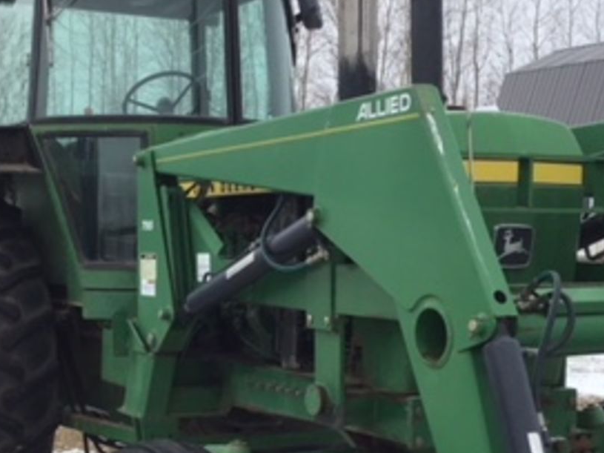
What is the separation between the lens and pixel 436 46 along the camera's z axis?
4329mm

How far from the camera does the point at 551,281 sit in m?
3.24

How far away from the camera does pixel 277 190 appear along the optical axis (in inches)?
145

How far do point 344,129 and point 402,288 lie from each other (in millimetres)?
530

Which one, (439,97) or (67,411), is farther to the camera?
(67,411)

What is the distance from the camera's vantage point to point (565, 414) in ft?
12.7

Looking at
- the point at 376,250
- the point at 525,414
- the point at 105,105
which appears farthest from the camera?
the point at 105,105

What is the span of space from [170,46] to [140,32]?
13cm

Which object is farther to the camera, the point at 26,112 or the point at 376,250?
the point at 26,112

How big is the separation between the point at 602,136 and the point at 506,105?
31053 mm

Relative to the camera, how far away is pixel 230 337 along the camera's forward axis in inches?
182

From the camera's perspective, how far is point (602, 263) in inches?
166

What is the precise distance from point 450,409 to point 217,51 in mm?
2652

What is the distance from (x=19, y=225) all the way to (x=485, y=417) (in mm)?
3034

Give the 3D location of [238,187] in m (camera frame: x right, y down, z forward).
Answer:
(-0.21, -0.13, 4.07)

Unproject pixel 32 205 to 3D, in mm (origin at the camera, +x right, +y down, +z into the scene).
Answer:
(-1174, -91, 5402)

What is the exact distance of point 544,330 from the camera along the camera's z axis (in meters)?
3.02

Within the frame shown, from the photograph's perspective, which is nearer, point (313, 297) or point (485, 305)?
point (485, 305)

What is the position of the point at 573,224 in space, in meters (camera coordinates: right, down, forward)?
(0.84, 0.00, 3.91)

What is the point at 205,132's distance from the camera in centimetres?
466

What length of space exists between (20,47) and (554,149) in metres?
2.50

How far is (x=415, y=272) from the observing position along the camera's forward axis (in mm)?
3076

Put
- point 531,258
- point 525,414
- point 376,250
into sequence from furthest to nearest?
point 531,258, point 376,250, point 525,414
